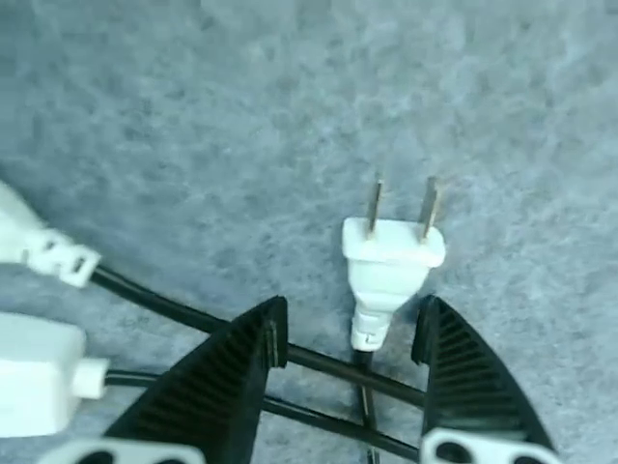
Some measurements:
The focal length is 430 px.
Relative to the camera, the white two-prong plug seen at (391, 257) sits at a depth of 10.6cm.
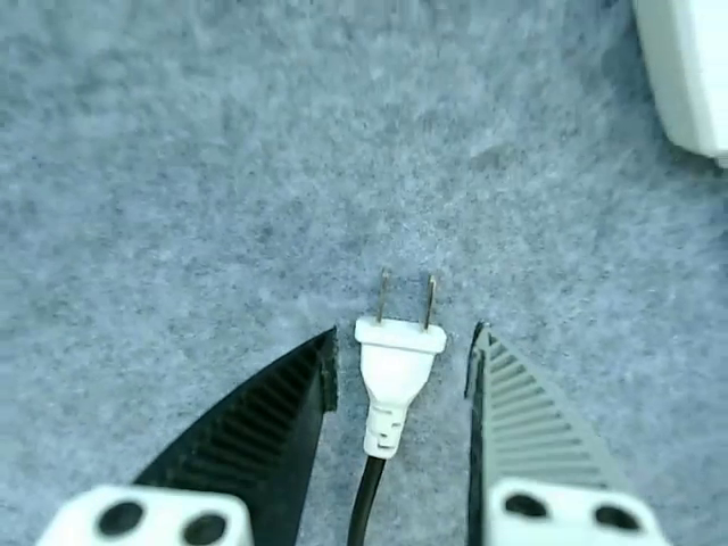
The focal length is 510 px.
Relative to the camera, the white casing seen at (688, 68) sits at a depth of 10.3cm.
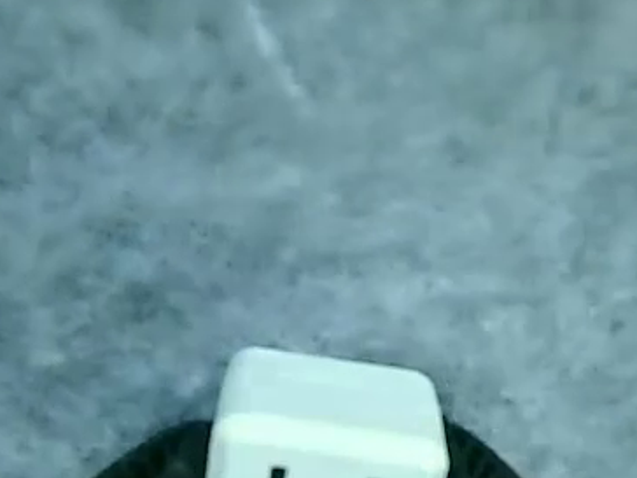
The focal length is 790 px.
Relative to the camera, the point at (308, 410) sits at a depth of 9.9cm.
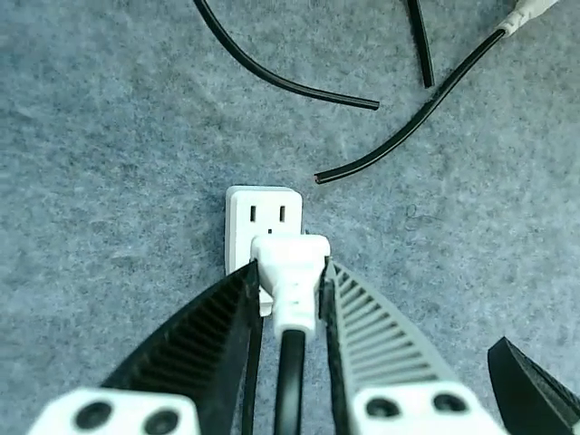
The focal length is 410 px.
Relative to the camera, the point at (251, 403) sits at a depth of 18.6cm.
